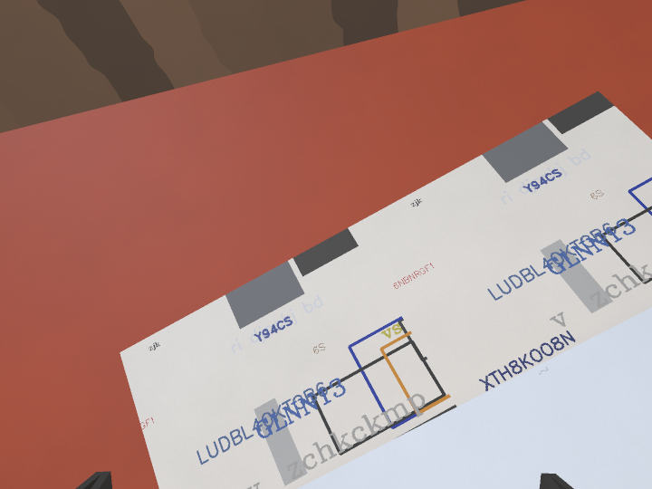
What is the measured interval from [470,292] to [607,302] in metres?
0.04

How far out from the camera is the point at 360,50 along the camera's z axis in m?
0.25

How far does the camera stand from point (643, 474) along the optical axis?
0.504 feet

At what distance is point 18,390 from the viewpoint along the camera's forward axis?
0.686 feet

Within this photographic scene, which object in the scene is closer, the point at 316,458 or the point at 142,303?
the point at 316,458

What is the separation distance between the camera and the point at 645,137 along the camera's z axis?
0.20m

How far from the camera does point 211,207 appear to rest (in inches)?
9.01

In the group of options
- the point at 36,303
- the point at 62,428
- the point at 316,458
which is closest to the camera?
the point at 316,458

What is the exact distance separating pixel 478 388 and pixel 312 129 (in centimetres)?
12.6

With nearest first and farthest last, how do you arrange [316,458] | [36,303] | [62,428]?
[316,458], [62,428], [36,303]

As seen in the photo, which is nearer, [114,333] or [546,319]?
[546,319]

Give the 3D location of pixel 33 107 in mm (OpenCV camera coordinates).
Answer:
(-337, -158, 633)

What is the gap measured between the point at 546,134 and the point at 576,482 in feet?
0.40

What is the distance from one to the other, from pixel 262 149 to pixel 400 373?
0.372ft

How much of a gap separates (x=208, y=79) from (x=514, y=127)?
482mm

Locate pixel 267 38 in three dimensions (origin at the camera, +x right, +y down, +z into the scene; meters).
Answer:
(-0.062, -0.220, 0.585)

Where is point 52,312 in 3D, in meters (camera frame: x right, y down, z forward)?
(-0.111, 0.028, 0.222)

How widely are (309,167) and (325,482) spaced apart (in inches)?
4.73

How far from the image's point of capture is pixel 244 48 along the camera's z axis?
59.3 centimetres

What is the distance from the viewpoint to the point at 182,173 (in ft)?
0.79

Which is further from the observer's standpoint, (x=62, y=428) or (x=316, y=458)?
(x=62, y=428)

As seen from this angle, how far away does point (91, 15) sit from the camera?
1.764 ft

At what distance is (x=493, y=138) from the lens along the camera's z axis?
0.706 ft
